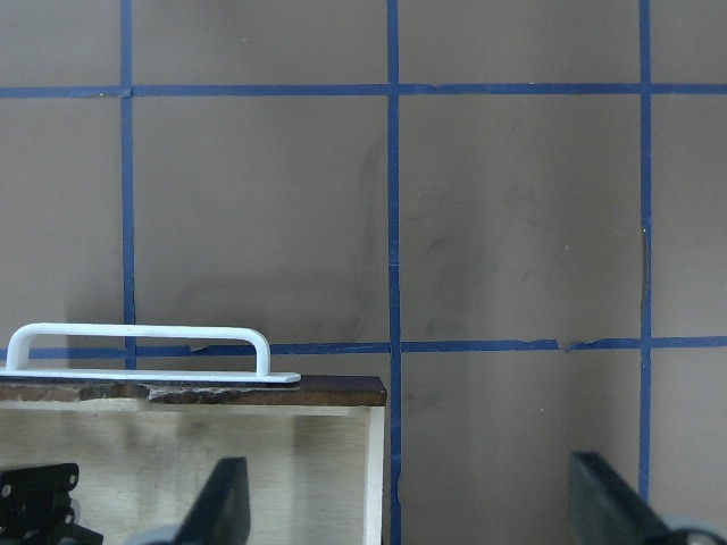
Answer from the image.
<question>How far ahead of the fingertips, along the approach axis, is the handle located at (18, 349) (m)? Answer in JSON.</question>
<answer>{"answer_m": 0.18}</answer>
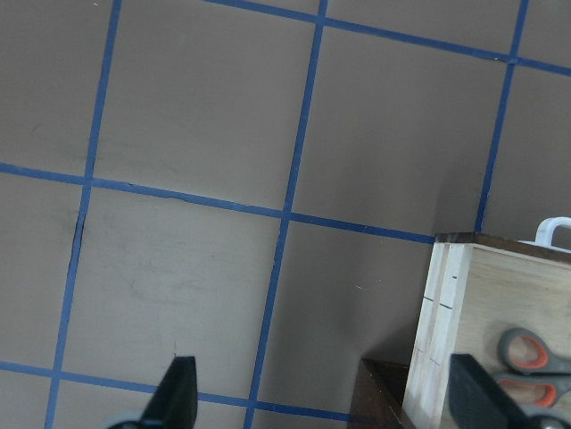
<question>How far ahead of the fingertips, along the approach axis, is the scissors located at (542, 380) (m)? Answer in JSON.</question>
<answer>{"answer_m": 0.22}</answer>
